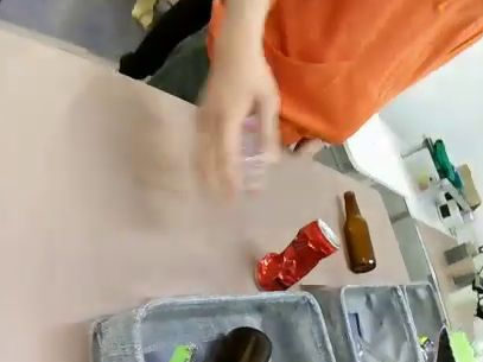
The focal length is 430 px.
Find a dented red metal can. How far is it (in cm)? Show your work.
Location: (296, 258)
Edges: (258, 286), (331, 230)
Size in pixels = sqrt((331 - 258)**2 + (286 - 230)**2) = 92 px
Physical size ~ 12.8 cm
Depth = focal length * physical size / size in pixels = 430 * 12.8 / 92 = 59.8 cm
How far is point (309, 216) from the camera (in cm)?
81.5
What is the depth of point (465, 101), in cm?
297.9
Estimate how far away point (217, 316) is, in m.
0.493
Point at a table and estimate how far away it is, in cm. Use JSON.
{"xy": [45, 241], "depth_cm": 36.9}
